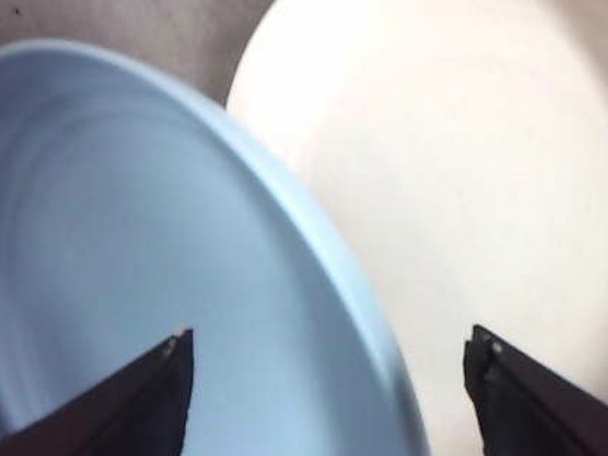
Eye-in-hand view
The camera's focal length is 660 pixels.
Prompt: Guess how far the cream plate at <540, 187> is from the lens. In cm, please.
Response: 21.4

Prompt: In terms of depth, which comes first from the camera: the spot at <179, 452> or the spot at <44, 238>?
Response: spot at <179, 452>

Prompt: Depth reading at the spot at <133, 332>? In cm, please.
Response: 21.4

